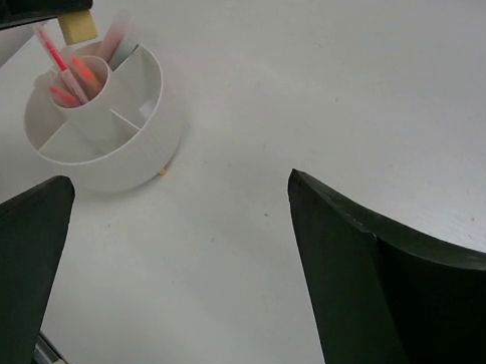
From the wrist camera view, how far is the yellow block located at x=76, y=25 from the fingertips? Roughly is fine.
18 centimeters
